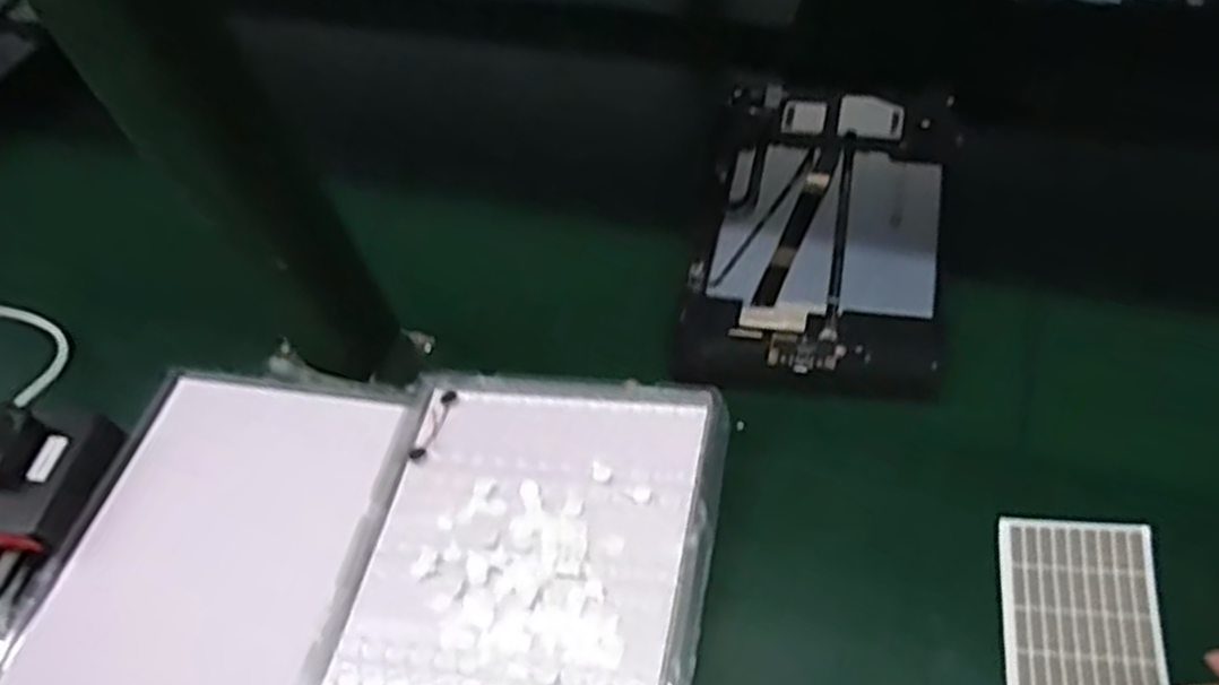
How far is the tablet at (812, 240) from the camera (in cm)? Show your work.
Edge pixels: (812, 92), (814, 389)
Actual size ≈ 18.1 cm
Apparent size = √((814 − 812)² + (389 − 92)²) = 297 px
Focal length ≈ 880 px
Distance = focal length × actual size / apparent size = 880 × 18.1 / 297 = 53.6 cm
